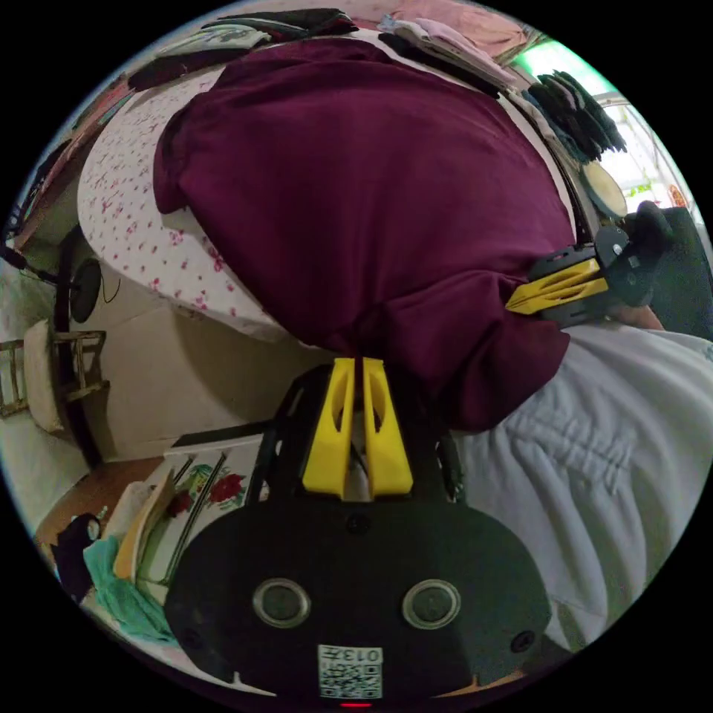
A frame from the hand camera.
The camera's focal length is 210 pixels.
Say how far the spot at pixel (x=192, y=434) is from the spot at pixel (x=243, y=325). (Unit: meters) Just the number.
=> 1.145
The spot at pixel (x=243, y=325) — depth, in meters? Just the number.
=> 0.177
Would you say the spot at pixel (x=198, y=300) is behind the spot at pixel (x=211, y=385), depth-wise, from the camera's view? Answer yes or no.
=> No
Give me the direct distance from the spot at pixel (x=248, y=217) to the spot at pixel (x=361, y=513). (Unit: meters) Just the number.
=> 0.211
From where the camera stands, is the spot at pixel (x=232, y=287) or the spot at pixel (x=192, y=434) closer?
=> spot at pixel (x=232, y=287)
Estimate the distance between the camera and the spot at pixel (x=248, y=217). (Unit: meters) Just the number.
=> 0.139
